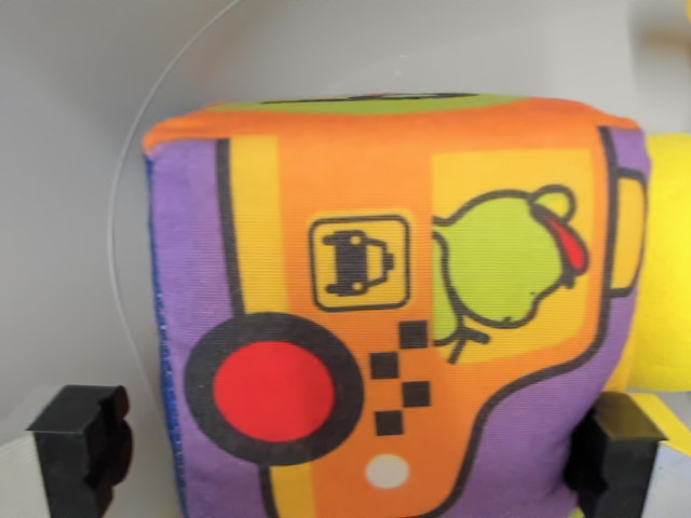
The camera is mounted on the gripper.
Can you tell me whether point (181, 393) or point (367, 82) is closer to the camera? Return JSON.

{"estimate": "point (181, 393)"}

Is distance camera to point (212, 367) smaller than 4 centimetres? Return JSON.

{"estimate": false}

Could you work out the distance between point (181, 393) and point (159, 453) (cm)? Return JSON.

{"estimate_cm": 8.3}

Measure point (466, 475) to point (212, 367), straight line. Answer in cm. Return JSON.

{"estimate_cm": 4.3}

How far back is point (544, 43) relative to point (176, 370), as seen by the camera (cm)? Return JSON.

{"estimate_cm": 6.1}

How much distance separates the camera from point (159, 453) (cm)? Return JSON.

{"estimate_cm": 15.3}

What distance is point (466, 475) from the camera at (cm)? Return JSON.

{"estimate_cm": 8.7}

